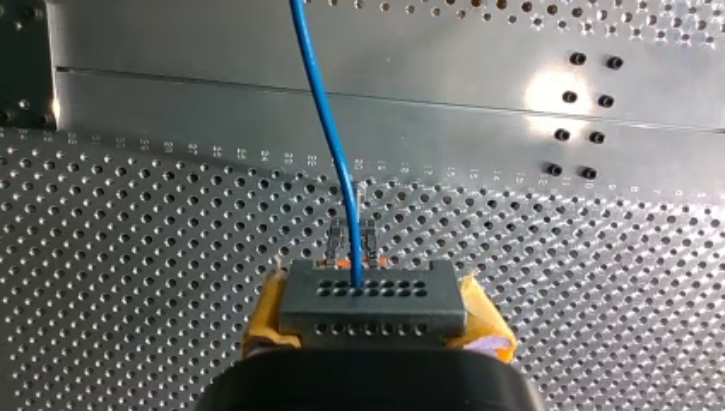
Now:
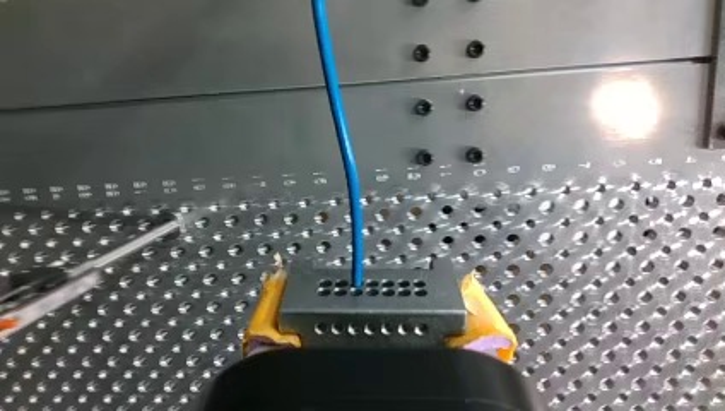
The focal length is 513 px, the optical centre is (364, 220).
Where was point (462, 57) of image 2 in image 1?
[597, 105]
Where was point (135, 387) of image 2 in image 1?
hidden
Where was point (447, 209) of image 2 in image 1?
[559, 208]
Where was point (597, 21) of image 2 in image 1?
[690, 98]
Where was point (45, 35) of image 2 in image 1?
[290, 31]
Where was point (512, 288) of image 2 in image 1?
[591, 268]
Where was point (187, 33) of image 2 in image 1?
[405, 52]
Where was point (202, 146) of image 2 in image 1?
[395, 137]
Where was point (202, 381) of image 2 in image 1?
hidden
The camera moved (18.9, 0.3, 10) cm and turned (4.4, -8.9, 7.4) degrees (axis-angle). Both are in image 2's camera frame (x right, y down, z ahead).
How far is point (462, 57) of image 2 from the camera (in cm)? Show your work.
Match in image 1: (597, 105)
Lens distortion: small
Corrected for the turn = (597, 105) rotated by (-4.4, 8.9, -7.4) degrees = (680, 102)
Disparity in x = 680 - 462 = 218 px
Pixels from centre = 680 - 364 = 316 px
Depth = (focal length × move right - pixels from centre × move ahead) / disparity = (513 × 18.9 - 316 × 10) / 218 = (9695.7 - 3160) / 218 = 6535.7 / 218 = 30.0 cm
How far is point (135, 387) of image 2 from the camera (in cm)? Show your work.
Match in image 1: hidden, so can't triangulate
Depth by eye ≈ 37.7 cm
